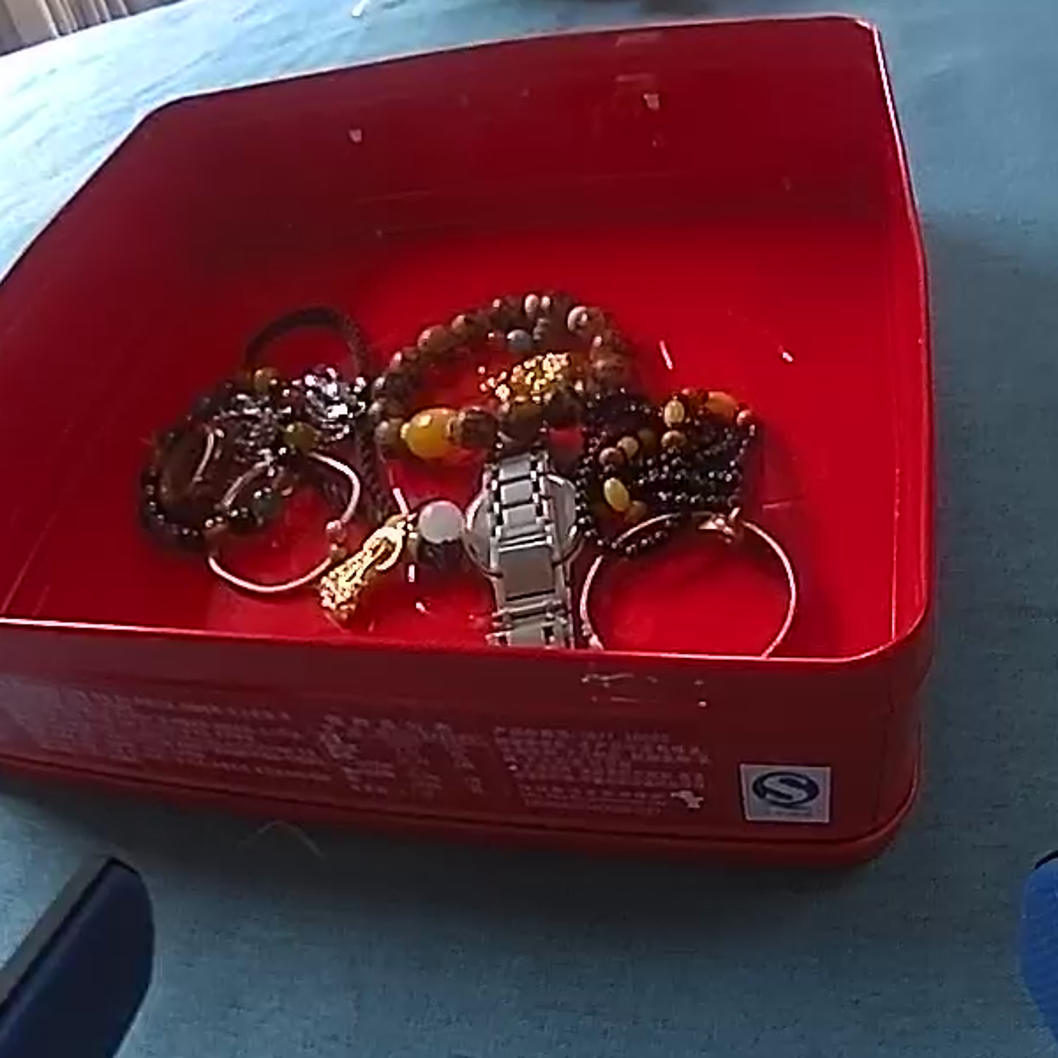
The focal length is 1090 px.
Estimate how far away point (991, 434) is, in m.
0.262
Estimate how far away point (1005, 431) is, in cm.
26.2
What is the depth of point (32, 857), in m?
0.229
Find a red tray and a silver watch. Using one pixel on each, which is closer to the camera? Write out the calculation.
Red tray: at (697, 178), depth ≈ 33.7 cm
Silver watch: at (521, 521), depth ≈ 25.7 cm
Compare the depths: 25.7 < 33.7
Closer to the camera: silver watch
